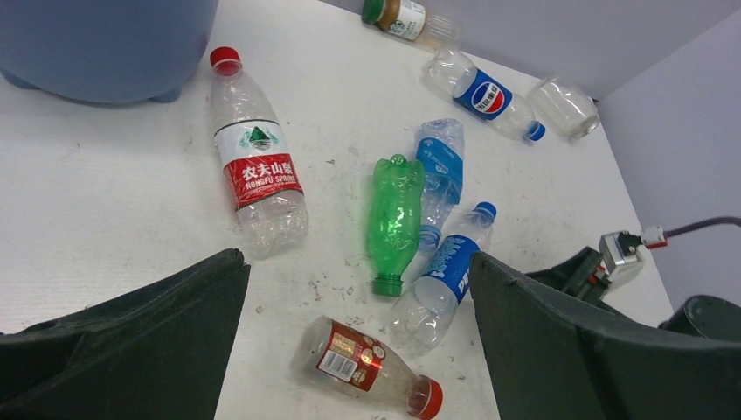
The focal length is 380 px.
[request] Please identify whether the white label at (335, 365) or the red cap at (436, 397) is closer to the gripper's fingertips.
[reply] The white label.
[request] Picture-wise, does getting the white label to the blue bin at (104, 52) require moving it down or up?
[reply] Up.
[request] To back off from the blue bin at (104, 52), should the gripper slide right or left?
[reply] Right.
[request] Picture the gripper moving 40 centimetres forward the way it points: would its fingertips end up short of the blue bin at (104, 52)?
[reply] No.
